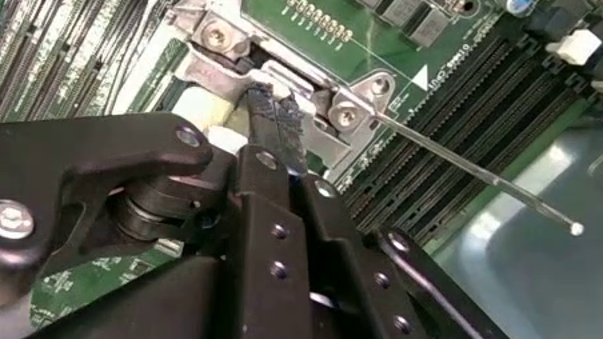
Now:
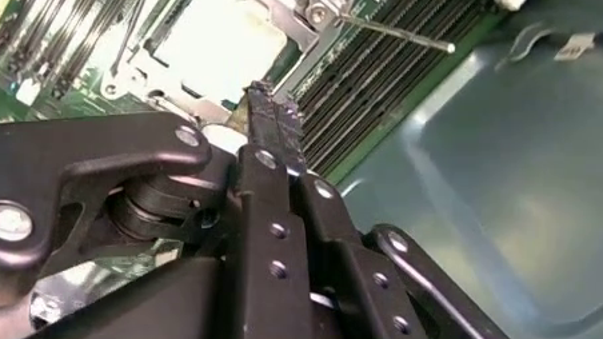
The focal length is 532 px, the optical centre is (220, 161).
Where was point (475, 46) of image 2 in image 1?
[559, 134]
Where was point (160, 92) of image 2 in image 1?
hidden
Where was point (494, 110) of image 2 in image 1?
[600, 238]
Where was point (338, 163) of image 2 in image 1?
hidden
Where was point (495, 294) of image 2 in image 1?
out of view
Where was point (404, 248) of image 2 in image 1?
on the gripper
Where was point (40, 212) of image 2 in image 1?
on the gripper
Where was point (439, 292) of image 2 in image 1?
on the gripper
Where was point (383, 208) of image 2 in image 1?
out of view
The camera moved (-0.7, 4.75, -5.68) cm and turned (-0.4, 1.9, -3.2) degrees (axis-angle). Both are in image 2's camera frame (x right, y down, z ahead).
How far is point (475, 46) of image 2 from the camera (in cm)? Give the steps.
Match in image 1: (559, 134)
Lens distortion: small
With the camera's turn undone = (559, 134) rotated by (0.4, -1.9, 3.2) degrees = (536, 149)
Shift in y = 149 − 46 = 103 px
Pixels from centre = 149 − 161 = -12 px
Depth = (focal length × move down − pixels from centre × move ahead) ÷ shift = (532 × 4.75 − (-12) × (-5.68)) ÷ 103 = (2527 − 68.16) ÷ 103 = 2458.84 ÷ 103 = 23.9 cm
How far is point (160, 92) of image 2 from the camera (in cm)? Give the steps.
Match in image 1: hidden, so can't triangulate
Depth by eye ≈ 23.5 cm
